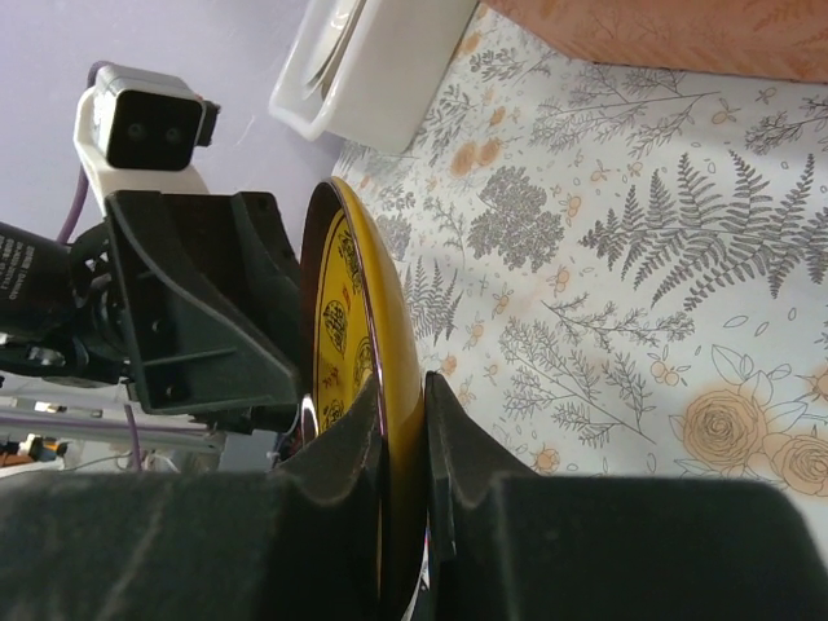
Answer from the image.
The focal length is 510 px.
In the pointing direction, the distance still to close between the jaws and the plate near column 355, row 343 is 0.038 m.
Aligning the TCP with the plate near column 355, row 343 requires a shift to the left.
